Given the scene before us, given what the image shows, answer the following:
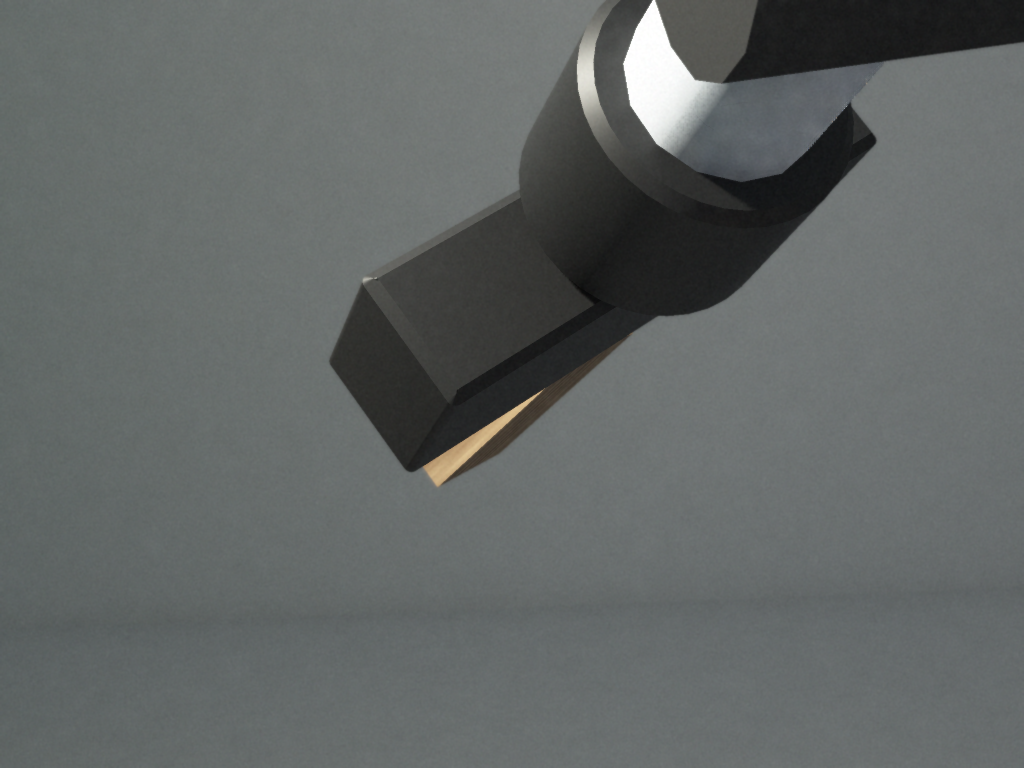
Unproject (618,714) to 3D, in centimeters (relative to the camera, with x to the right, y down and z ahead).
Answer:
(19.4, 60.3, 282.1)

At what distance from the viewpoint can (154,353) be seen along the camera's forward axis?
130.72 inches

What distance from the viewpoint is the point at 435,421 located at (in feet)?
1.286

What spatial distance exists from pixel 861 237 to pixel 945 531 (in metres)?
0.633

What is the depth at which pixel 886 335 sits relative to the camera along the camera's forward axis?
3059 mm

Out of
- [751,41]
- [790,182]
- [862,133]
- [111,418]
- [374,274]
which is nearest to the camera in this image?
[751,41]

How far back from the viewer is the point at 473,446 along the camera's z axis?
1.723ft

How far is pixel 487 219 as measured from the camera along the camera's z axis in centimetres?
39.8

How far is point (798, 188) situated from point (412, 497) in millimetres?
2985

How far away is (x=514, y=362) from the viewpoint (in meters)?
0.387

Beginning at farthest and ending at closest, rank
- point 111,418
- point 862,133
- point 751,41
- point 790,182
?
point 111,418
point 862,133
point 790,182
point 751,41

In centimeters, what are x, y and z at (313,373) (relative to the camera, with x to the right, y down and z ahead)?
(-42.0, -2.2, 327.4)

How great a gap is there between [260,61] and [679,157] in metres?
2.874

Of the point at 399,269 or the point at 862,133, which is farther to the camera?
the point at 862,133

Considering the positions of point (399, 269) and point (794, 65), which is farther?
point (399, 269)

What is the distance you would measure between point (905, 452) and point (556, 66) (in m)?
1.040

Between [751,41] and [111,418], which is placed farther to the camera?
[111,418]

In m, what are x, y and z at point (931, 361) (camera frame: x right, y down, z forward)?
(0.829, -0.044, 3.059)

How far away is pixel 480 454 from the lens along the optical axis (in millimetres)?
538

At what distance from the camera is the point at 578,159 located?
362mm

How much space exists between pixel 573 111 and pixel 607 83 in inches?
0.42

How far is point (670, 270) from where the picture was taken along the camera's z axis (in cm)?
37.4
